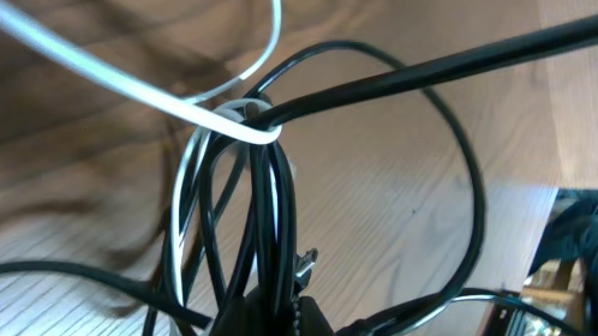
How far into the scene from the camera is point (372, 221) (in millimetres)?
292

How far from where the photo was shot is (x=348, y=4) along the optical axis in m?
0.273

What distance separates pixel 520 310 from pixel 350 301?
33.5 cm

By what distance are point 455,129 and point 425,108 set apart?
6.4 centimetres

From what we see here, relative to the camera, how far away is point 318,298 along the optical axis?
0.247 meters

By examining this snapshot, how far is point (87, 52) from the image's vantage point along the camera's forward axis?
0.148m

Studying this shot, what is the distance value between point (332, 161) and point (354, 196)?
3.5 cm

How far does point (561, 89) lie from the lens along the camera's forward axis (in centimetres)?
67.5

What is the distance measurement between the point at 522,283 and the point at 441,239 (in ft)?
0.933

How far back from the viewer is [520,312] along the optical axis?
49.0 centimetres

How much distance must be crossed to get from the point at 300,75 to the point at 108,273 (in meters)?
0.152

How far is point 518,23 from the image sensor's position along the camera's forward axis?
0.558 meters

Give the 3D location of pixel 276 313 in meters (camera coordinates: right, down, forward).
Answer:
(-0.005, 0.031, 0.082)

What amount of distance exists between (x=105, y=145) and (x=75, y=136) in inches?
0.46

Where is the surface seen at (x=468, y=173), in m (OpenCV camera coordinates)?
(0.180, 0.006, 0.426)

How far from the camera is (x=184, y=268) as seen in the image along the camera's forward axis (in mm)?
173

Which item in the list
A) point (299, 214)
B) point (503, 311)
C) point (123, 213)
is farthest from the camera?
point (503, 311)

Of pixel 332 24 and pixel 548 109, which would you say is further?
pixel 548 109

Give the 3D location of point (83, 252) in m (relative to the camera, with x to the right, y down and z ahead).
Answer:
(-0.084, 0.033, 0.146)

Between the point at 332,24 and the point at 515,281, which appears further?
the point at 515,281

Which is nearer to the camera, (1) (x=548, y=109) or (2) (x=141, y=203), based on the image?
(2) (x=141, y=203)

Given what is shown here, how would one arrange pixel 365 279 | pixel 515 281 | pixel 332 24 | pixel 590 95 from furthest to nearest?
pixel 590 95 → pixel 515 281 → pixel 365 279 → pixel 332 24

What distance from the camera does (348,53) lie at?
0.273 metres
